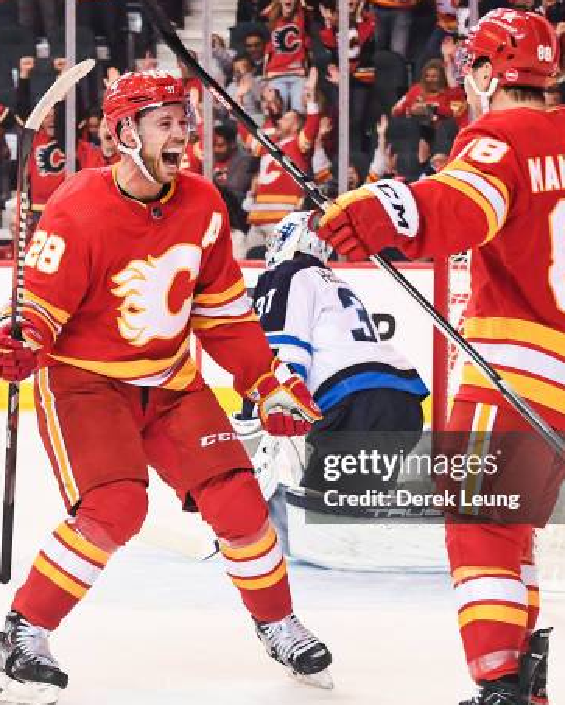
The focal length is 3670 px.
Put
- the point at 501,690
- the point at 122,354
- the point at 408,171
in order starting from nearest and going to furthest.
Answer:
the point at 501,690, the point at 122,354, the point at 408,171

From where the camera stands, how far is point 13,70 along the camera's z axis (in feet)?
53.3

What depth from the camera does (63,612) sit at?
6.76 meters

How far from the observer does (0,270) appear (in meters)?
16.0

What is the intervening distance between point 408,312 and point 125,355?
758 centimetres

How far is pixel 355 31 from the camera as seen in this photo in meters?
15.2

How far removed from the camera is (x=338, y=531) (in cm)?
932

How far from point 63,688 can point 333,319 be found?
2.88 metres

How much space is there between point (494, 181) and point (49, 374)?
4.98 feet

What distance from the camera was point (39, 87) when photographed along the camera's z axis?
16.1 metres

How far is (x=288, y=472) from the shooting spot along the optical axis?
9503mm

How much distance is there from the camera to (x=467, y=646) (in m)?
5.80

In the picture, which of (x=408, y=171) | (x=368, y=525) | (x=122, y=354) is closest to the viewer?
(x=122, y=354)

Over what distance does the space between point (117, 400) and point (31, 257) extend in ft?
1.02

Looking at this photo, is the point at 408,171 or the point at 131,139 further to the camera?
the point at 408,171

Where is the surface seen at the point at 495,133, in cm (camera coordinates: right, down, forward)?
(34, -35, 580)

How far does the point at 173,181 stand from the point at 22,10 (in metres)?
9.20

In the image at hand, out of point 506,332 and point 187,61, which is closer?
point 506,332

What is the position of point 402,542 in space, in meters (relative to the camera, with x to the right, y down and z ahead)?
(0.30, 0.48, 9.32)

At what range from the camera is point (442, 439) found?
655 cm

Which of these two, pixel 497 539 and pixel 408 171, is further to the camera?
pixel 408 171

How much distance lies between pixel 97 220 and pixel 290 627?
91 cm

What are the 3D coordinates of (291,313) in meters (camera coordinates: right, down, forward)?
(0.02, -0.10, 9.28)
